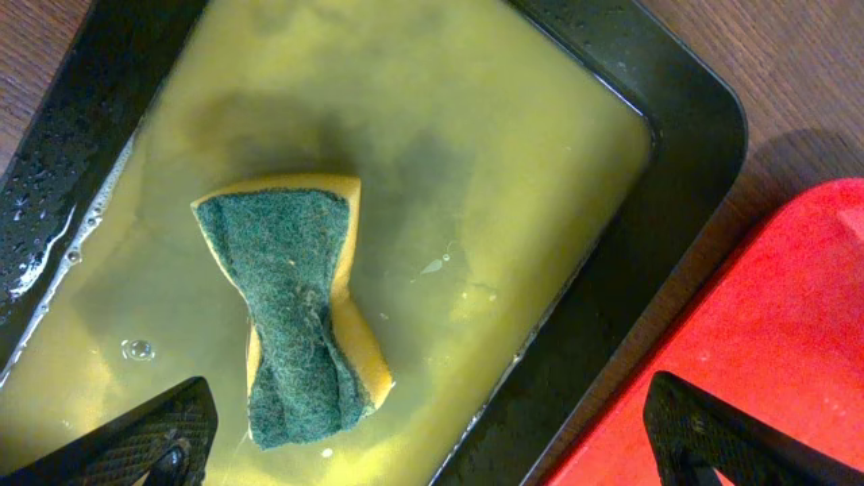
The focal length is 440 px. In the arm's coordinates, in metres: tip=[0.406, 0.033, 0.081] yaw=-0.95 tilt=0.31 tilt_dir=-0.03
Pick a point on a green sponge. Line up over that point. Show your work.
Green sponge: pixel (274, 222)
Going straight down, the gripper lands at: (390, 281)
Offset right in the picture ~ -0.040 m
Offset up in the picture ~ 0.030 m
Picture right, in the arm's axes = (cos(yaw), sin(yaw)) = (cos(-0.95), sin(-0.95)) = (0.582, -0.813)
Picture up, in the arm's axes = (-sin(yaw), cos(yaw)) = (0.813, 0.582)
Move = offset right * picture right + offset up * picture up = -0.040 * (0.582, -0.813) + 0.030 * (0.813, 0.582) = (0.001, 0.050) m
Target = tip + move = (0.406, 0.033) + (0.001, 0.050) = (0.407, 0.083) m
Distance to move = sqrt(0.001**2 + 0.050**2) = 0.050 m
Lined up before moving (within 0.02 m)? 0.050 >= 0.02, so no
